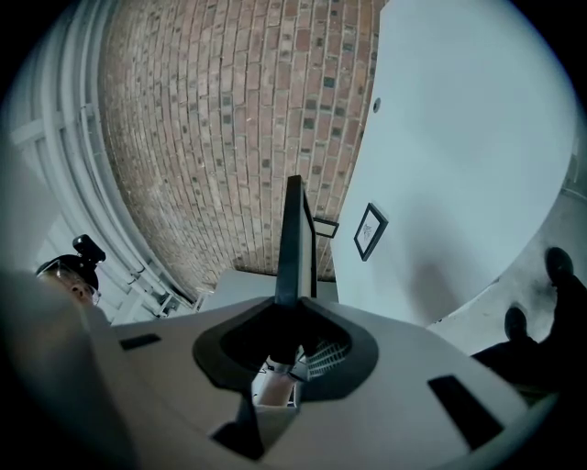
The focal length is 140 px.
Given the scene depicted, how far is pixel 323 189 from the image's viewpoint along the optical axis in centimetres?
65.7

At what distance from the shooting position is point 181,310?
166.9cm

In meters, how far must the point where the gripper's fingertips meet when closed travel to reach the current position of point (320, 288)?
0.981

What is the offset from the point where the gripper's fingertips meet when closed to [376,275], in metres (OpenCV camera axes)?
(0.248, 0.073, 0.241)

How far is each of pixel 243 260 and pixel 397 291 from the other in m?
1.030

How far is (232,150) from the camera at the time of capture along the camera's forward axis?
563 mm

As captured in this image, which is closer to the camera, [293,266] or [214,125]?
[293,266]

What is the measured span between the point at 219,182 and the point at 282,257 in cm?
73.0

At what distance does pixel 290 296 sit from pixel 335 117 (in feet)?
2.115

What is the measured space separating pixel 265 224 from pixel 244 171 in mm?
328

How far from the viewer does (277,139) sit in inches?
20.78

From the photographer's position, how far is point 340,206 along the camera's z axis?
2.310 feet

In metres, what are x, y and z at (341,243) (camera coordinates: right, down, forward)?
(0.250, 0.061, 0.668)

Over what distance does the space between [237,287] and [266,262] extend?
289 mm

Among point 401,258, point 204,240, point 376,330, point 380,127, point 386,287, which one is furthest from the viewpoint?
point 204,240

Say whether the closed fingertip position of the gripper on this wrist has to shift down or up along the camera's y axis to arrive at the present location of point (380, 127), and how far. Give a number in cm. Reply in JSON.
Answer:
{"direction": "up", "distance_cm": 39.8}

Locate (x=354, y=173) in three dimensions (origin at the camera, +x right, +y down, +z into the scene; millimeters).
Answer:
(284, -265, 568)

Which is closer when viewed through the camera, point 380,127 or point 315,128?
point 380,127

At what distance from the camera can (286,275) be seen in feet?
0.343

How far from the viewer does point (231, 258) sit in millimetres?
1069

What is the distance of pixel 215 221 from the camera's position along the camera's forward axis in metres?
0.838

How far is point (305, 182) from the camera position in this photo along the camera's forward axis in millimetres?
642

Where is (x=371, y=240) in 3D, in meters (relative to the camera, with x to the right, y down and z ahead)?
(0.236, 0.028, 0.378)

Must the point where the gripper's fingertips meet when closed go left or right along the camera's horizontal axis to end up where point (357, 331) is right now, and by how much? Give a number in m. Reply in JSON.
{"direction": "right", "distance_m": 0.038}

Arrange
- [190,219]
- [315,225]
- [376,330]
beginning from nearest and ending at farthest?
[376,330], [315,225], [190,219]

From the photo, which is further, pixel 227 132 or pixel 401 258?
pixel 227 132

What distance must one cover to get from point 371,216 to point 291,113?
19.66 inches
